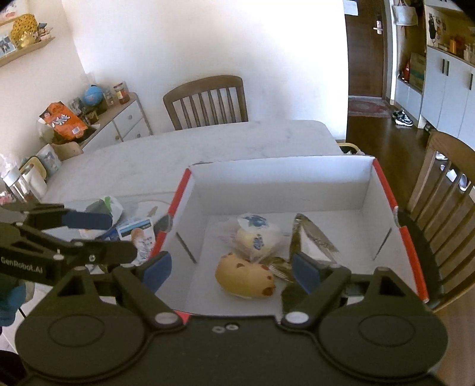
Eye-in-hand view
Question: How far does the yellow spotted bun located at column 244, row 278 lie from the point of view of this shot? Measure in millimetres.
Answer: 252 millimetres from the camera.

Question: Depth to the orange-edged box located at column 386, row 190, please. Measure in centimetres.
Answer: The depth is 22.4 centimetres.

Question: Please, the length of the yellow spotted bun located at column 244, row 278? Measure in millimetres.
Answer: close to 77 millimetres

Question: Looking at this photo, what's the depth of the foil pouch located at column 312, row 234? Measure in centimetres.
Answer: That's 25.4 centimetres.

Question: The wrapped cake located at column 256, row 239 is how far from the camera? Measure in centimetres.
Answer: Its depth is about 28.2 centimetres.

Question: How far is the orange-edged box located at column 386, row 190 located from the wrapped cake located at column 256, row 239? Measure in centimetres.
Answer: I get 17.9 centimetres.

